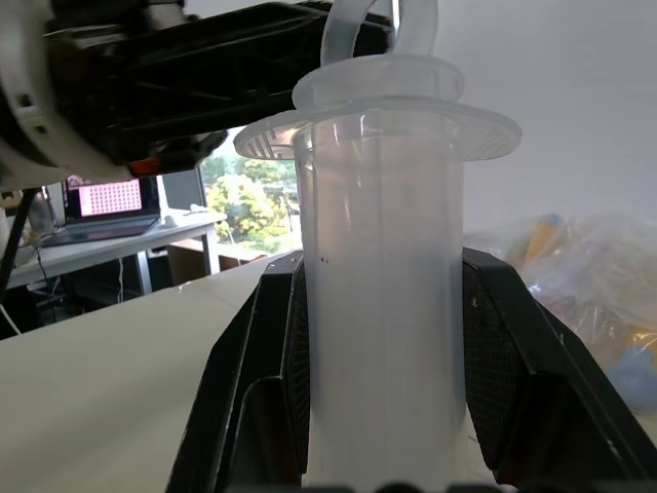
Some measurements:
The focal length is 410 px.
Camera-to-syringe range? If something is missing from the image, reply "unknown". Answer: Relative to the camera, the syringe sits at a depth of 7.7 cm.
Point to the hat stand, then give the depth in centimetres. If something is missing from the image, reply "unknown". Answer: unknown
For this image, determine the depth of the surface at (453,470). Answer: From the viewpoint of this photo, the surface at (453,470) is 8.2 cm away.
